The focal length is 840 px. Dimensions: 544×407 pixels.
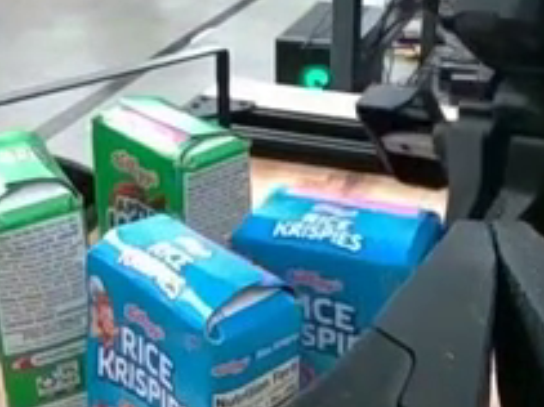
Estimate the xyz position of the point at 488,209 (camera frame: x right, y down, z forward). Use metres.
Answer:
(0.089, 0.003, 0.336)

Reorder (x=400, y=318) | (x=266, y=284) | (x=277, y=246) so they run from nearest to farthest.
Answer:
(x=400, y=318) < (x=266, y=284) < (x=277, y=246)

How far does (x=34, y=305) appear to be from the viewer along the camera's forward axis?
348mm

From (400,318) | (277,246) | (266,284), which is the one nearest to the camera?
(400,318)

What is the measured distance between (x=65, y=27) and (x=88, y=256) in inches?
133.71

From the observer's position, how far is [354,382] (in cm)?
6.6

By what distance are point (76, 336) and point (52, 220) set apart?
52mm

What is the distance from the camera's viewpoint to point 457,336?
2.84 inches

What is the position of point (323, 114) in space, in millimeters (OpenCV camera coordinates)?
(50, -84, 786)

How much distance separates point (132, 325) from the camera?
11.70 inches

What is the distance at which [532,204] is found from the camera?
320mm

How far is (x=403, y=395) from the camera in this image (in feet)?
0.207

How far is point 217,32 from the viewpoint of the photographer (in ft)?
11.136

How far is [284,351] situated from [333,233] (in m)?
0.054

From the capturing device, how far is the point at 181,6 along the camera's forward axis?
3778mm

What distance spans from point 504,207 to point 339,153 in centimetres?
41.5

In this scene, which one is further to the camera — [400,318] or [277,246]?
[277,246]

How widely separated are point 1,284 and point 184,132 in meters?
0.104

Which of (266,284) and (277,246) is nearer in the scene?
(266,284)

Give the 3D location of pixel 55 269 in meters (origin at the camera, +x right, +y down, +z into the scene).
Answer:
(-0.081, 0.024, 0.345)

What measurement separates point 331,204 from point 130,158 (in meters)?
0.116

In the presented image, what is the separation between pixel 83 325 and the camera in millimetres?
360
